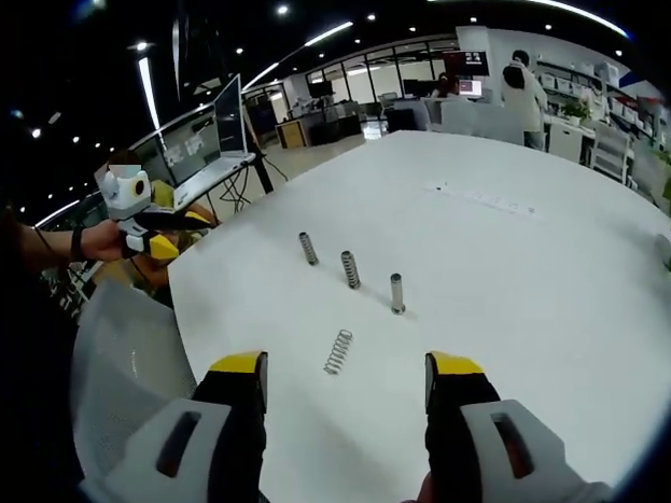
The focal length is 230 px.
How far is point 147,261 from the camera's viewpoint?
2.535ft

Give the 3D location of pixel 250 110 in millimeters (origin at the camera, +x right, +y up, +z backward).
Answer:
(-2281, 3755, -4931)

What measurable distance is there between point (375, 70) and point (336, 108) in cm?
167.0

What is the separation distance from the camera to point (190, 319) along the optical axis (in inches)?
13.51

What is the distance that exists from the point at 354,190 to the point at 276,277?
310 mm

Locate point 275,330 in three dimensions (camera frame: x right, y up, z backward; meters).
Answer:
(-0.082, -0.105, -0.287)

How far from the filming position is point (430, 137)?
85.8cm

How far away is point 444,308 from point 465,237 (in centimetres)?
15.0

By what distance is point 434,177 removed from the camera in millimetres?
528

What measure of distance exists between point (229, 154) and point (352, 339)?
69.8cm

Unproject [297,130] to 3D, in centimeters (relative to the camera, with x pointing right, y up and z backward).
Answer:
(-84.7, 267.2, -451.4)

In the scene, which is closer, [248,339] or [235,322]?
[248,339]

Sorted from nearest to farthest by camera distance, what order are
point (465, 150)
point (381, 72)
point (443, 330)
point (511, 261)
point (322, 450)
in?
point (322, 450) → point (443, 330) → point (511, 261) → point (465, 150) → point (381, 72)

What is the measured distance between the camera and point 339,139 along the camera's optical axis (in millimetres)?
4629

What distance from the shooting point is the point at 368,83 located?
464.3 centimetres

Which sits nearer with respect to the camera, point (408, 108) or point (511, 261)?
point (511, 261)

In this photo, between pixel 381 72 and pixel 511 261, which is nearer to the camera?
pixel 511 261

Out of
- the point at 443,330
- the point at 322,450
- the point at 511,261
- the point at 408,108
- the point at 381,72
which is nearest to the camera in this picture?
the point at 322,450

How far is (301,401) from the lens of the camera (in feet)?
0.666

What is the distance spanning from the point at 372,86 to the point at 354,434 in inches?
249.68

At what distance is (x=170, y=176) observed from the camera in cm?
442.4

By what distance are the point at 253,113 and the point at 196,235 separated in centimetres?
547.8

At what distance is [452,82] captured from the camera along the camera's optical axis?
4.823ft
